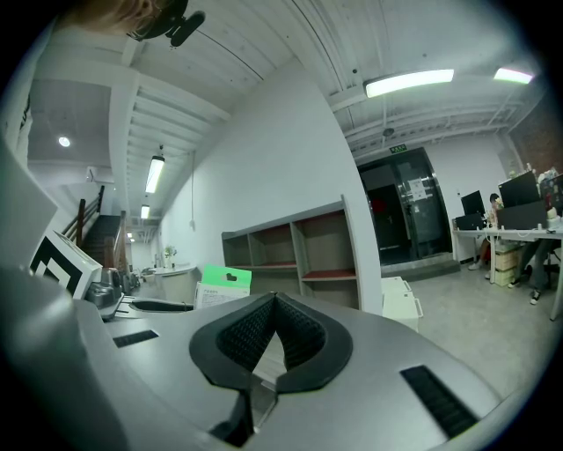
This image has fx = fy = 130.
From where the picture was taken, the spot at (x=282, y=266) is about 64.4 centimeters away.
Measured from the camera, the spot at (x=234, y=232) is 100.6 centimeters away.
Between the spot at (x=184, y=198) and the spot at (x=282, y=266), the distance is 210.0 centimeters.
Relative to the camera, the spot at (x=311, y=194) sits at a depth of 69.6 centimeters.
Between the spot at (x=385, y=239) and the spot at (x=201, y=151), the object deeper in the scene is the spot at (x=385, y=239).
